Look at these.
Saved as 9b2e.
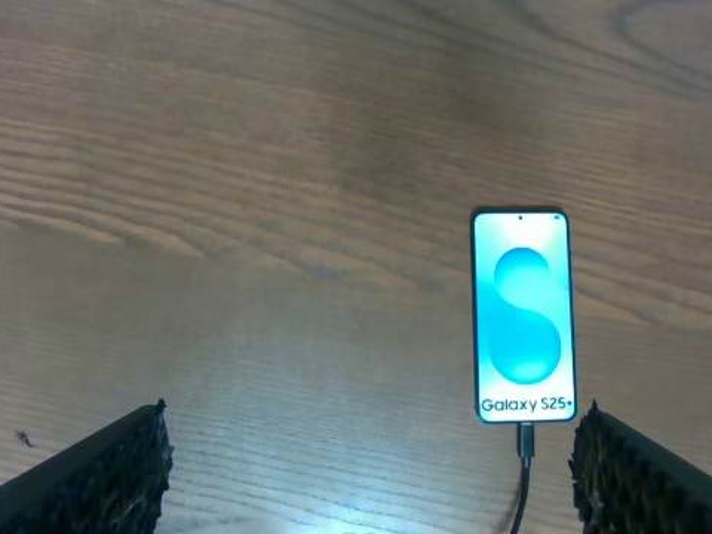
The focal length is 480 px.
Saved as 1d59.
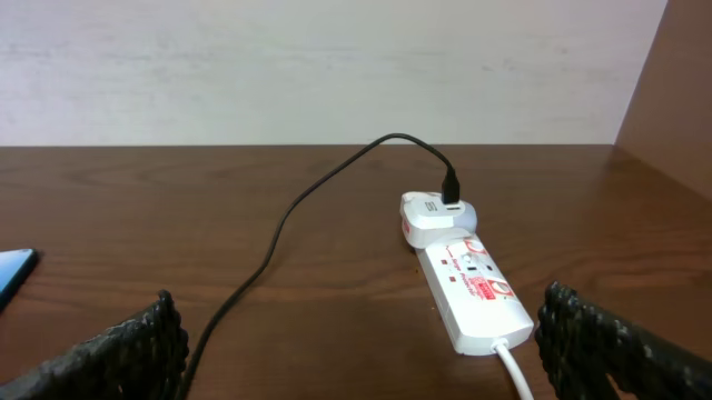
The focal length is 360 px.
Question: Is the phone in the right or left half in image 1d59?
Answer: left

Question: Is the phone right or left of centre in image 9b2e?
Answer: right

